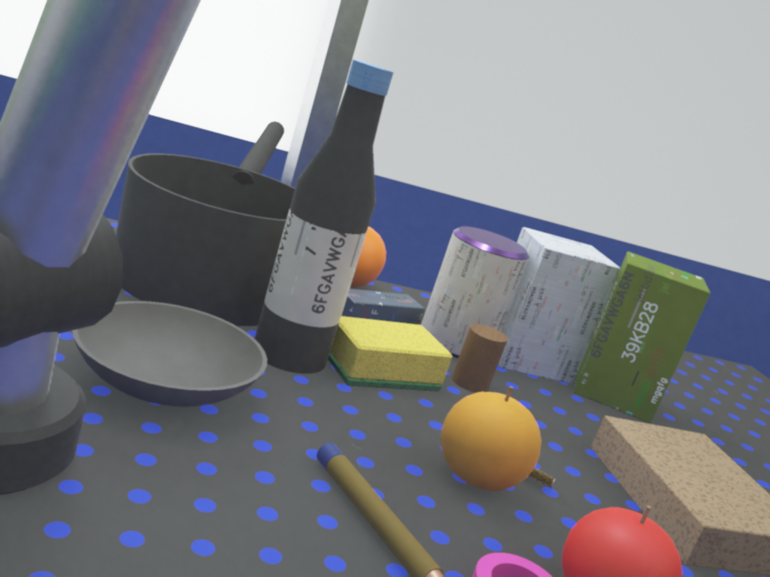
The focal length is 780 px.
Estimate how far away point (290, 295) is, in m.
0.57
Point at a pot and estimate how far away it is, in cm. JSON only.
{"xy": [201, 236], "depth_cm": 60.0}
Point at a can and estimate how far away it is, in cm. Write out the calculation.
Position in the image: (474, 285)
Edges: (436, 280), (509, 308)
Apparent size = sqrt((509 - 436)^2 + (308 - 280)^2) = 78 px
Physical size: about 7.2 cm
Depth = focal length * physical size / apparent size = 780 * 7.2 / 78 = 72.0 cm
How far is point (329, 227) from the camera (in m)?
0.55
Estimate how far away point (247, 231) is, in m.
0.60
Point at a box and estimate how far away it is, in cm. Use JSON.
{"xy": [690, 493], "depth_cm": 52.7}
